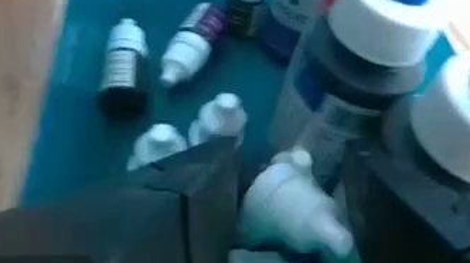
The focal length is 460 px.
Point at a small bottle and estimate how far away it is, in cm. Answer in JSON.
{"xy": [122, 98], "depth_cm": 18.0}
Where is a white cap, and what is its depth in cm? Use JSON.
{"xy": [387, 28], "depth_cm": 11.0}
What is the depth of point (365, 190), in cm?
8.9
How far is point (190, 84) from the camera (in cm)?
20.7
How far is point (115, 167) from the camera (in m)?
0.172
